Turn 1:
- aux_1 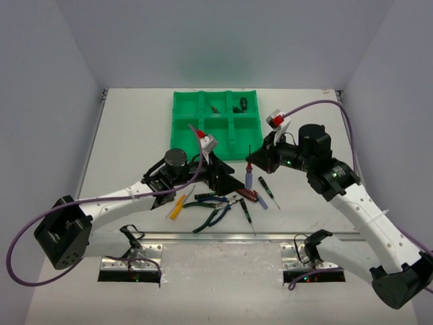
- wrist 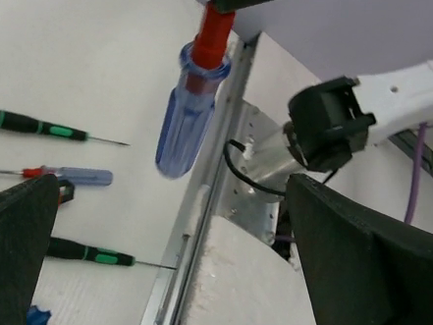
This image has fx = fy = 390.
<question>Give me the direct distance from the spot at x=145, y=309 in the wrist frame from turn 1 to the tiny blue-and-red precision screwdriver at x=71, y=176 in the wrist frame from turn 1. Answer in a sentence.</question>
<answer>That's roughly 13.9 cm.</answer>
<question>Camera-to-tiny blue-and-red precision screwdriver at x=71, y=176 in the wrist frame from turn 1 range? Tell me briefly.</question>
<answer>Approximately 34.5 cm.</answer>
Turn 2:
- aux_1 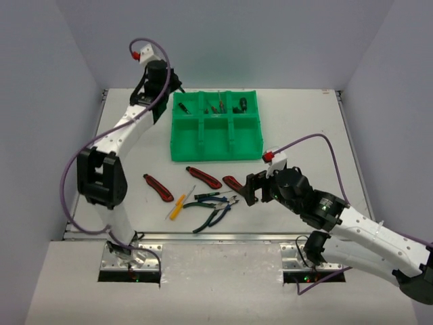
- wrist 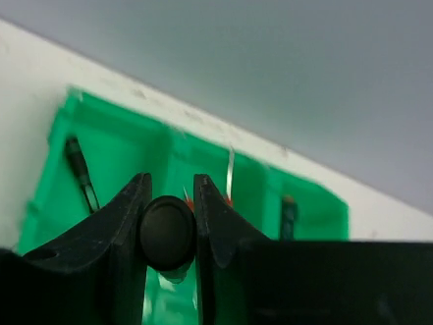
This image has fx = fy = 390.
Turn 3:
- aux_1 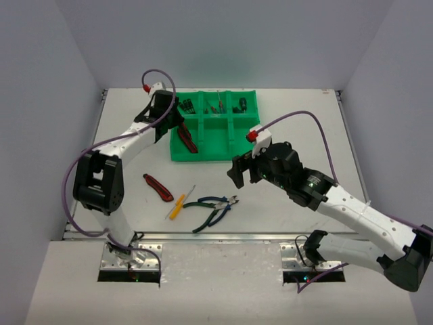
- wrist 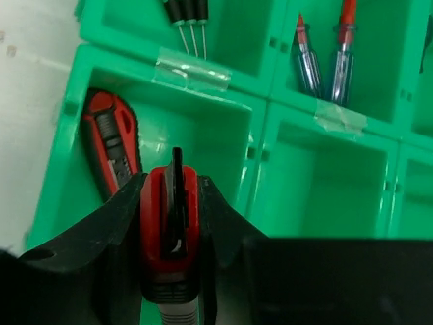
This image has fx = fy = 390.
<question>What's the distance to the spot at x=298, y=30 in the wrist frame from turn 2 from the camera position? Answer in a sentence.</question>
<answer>It's about 37.9 cm away.</answer>
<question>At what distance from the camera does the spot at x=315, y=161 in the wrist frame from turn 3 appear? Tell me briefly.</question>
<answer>35.2 cm or so.</answer>
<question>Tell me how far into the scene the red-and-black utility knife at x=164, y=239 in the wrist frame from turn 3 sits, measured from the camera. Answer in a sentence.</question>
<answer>It's about 11.0 cm away.</answer>
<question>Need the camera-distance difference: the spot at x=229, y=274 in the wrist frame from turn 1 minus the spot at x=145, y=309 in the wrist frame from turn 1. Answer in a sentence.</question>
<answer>It's 7.1 cm deeper.</answer>
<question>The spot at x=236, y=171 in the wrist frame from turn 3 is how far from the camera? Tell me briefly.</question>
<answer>Maybe 23.8 cm.</answer>
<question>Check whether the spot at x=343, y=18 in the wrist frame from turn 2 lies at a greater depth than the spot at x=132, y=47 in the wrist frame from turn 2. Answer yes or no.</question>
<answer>no</answer>
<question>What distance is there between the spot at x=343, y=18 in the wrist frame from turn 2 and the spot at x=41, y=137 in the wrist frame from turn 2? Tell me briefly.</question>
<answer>Looks like 32.2 cm.</answer>
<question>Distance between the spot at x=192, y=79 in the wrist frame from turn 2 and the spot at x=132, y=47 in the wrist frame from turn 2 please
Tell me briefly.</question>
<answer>~8.3 cm</answer>
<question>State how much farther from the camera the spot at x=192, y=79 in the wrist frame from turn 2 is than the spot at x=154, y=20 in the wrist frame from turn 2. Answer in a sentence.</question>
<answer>The spot at x=192, y=79 in the wrist frame from turn 2 sits 7.9 cm further back.</answer>
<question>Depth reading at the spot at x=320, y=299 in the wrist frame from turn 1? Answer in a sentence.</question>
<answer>It's roughly 12.0 cm from the lens.</answer>
